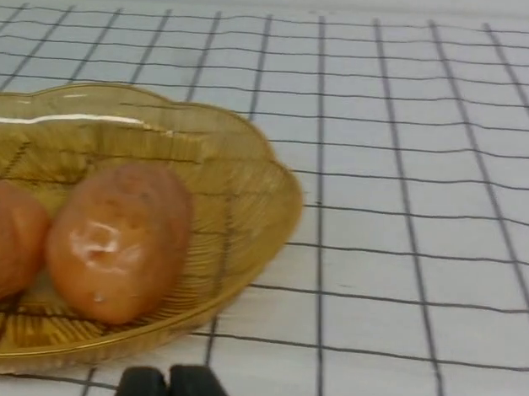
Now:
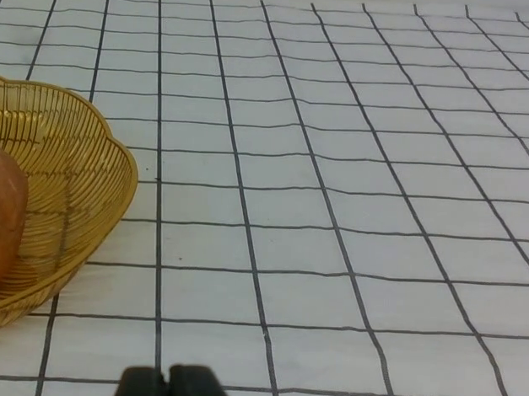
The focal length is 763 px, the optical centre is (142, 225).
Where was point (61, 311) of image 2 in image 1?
[220, 332]
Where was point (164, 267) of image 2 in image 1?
[326, 293]
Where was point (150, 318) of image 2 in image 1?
[311, 345]
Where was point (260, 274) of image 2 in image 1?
[429, 306]
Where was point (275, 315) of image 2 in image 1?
[446, 351]
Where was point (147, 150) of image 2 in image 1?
[308, 173]
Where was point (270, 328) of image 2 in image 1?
[441, 364]
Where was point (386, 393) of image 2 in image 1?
out of view
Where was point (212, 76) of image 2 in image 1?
[377, 98]
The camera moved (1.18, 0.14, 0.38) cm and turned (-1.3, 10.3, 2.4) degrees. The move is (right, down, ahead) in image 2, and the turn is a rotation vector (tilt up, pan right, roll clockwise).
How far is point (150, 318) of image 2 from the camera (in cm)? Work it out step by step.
In image 1: (311, 345)
Lens distortion: small
Corrected for the turn = (311, 345) rotated by (1.3, -10.3, -2.4) degrees = (175, 321)
Shift in x = 175 - 150 = 25 px
Pixels from centre = 175 - 142 = 33 px
Depth = (focal length × move right - pixels from centre × move ahead) / shift = (763 × 1.18 - 33 × 0.38) / 25 = (900.34 - 12.54) / 25 = 887.8 / 25 = 35.5 cm
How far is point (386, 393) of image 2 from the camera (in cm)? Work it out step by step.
In image 1: out of view, so can't triangulate
Estimated depth ≈ 32.1 cm
